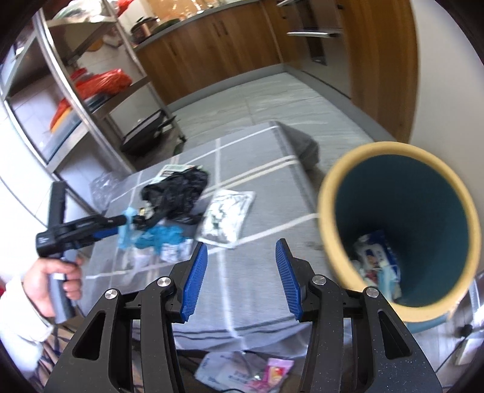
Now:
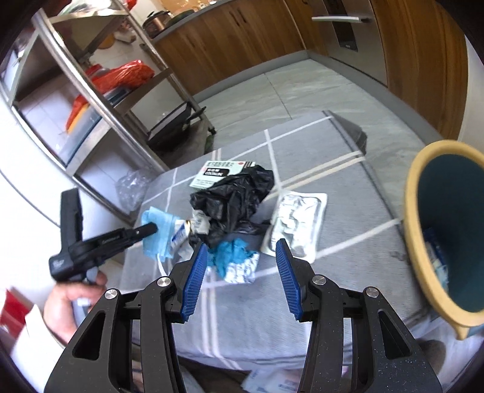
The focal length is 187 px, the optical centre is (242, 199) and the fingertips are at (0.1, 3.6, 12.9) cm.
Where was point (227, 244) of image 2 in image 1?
[164, 228]
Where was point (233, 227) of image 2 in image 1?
[167, 215]
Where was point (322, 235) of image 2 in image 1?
[245, 225]
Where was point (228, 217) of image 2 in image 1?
[162, 206]
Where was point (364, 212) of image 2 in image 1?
[285, 206]
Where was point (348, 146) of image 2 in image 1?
[283, 151]
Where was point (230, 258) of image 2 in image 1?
[164, 239]
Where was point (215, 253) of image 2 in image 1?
[154, 235]
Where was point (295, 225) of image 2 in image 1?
[222, 216]
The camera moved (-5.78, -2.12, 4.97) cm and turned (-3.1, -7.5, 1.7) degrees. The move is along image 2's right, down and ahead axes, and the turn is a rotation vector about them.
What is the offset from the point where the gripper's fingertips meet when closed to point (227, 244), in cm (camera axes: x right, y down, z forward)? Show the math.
In image 1: (164, 228)
Lens distortion: too large to triangulate
Estimated depth: about 20.9 cm
Right of the camera = (x - centre x) * depth / focal length = (227 - 242) * 20.9 / 187 = -1.7 cm
Down from the camera = (y - centre y) * depth / focal length = (244 - 199) * 20.9 / 187 = 5.0 cm
From the fingertips = (right, down, depth) - fingertips = (-1.7, 5.0, 20.9) - (0.1, 3.6, 12.9) = (-1.8, 1.4, 8.0) cm
Is that point where the fingertips would close? no
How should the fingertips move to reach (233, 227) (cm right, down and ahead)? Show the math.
In image 1: (167, 215)
Lens distortion: too large to triangulate
Estimated depth: about 19.7 cm
Right of the camera = (x - centre x) * depth / focal length = (233 - 242) * 19.7 / 187 = -0.9 cm
Down from the camera = (y - centre y) * depth / focal length = (227 - 199) * 19.7 / 187 = 2.9 cm
From the fingertips = (right, down, depth) - fingertips = (-0.9, 2.9, 19.7) - (0.1, 3.6, 12.9) = (-1.0, -0.7, 6.8) cm
Is that point where the fingertips would close? no
